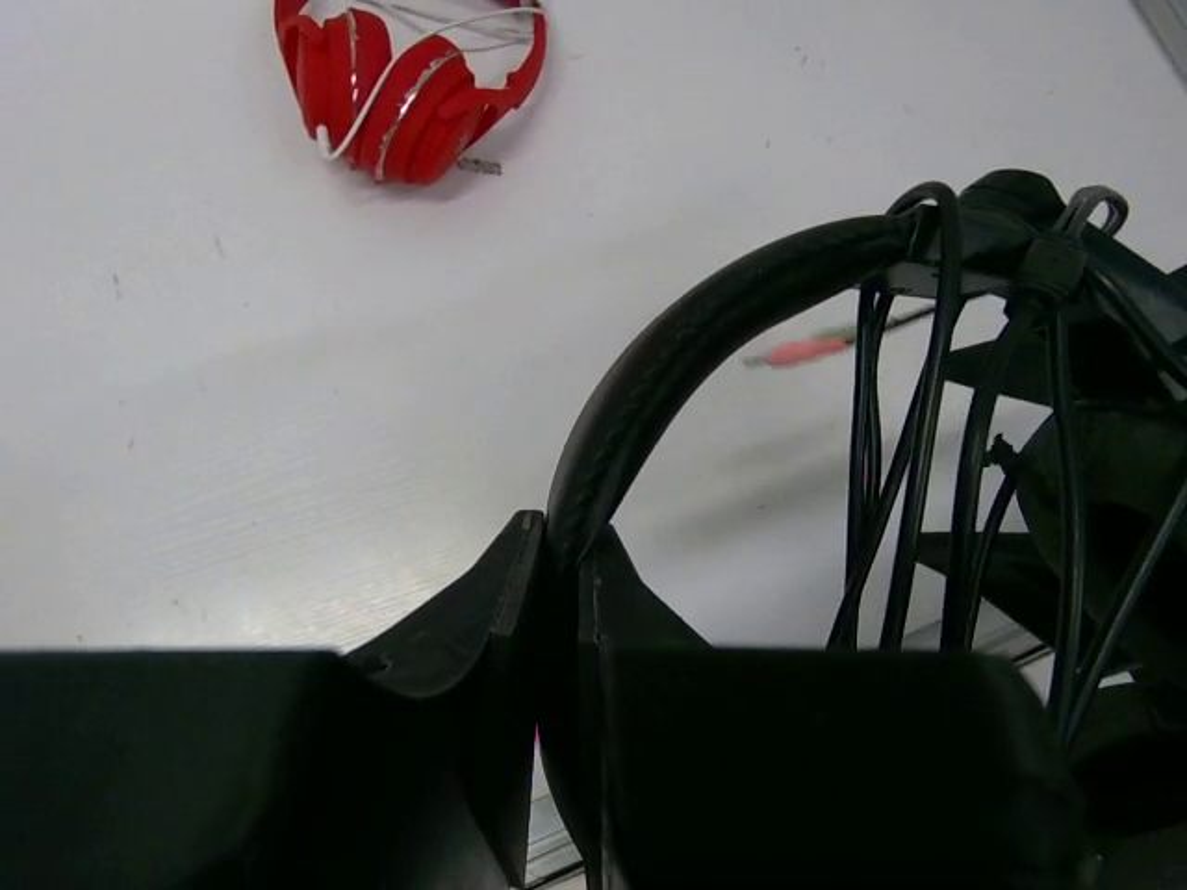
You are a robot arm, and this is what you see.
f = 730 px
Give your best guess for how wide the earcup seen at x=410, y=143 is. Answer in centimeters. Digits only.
5.7
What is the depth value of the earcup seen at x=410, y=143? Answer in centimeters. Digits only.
42.6
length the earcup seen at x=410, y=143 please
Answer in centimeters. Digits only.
8.5
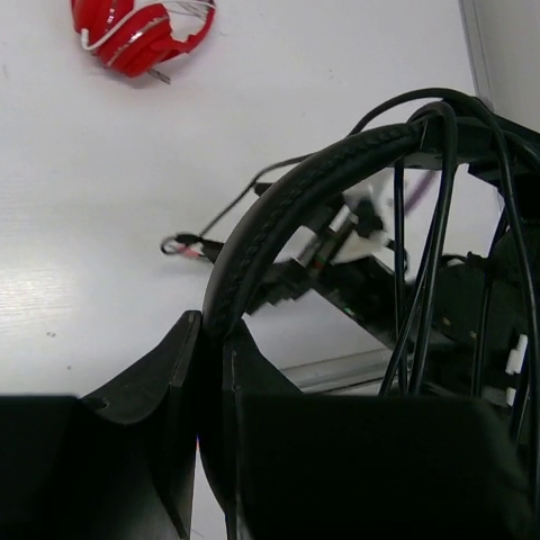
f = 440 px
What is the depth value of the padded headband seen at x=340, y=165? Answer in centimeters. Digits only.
12.4
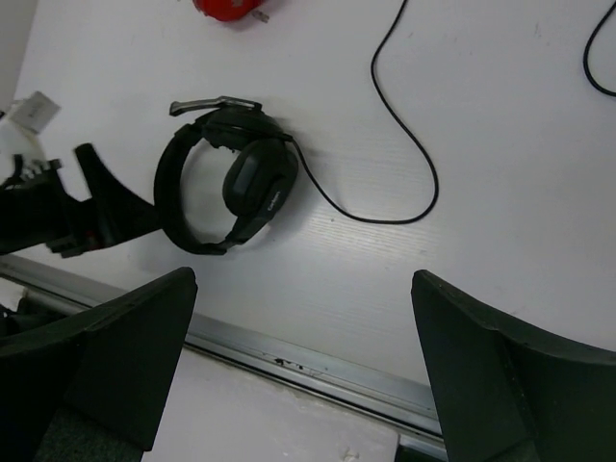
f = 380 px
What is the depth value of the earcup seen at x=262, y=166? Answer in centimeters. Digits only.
37.1
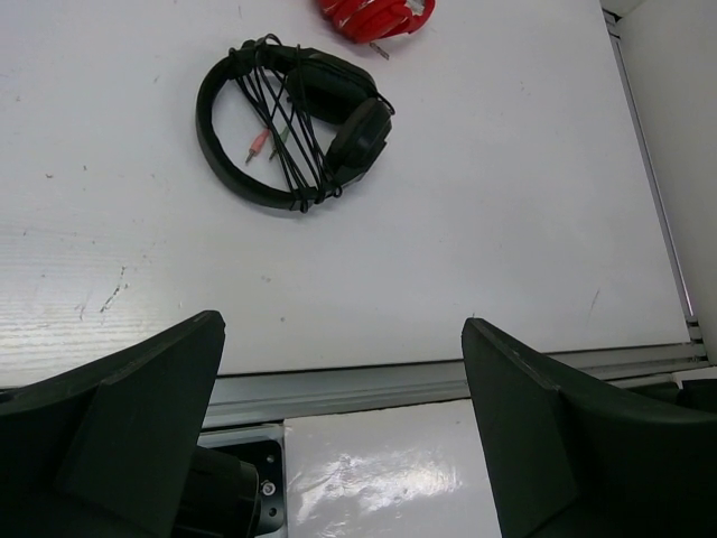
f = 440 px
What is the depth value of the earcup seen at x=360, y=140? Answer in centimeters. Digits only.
41.3
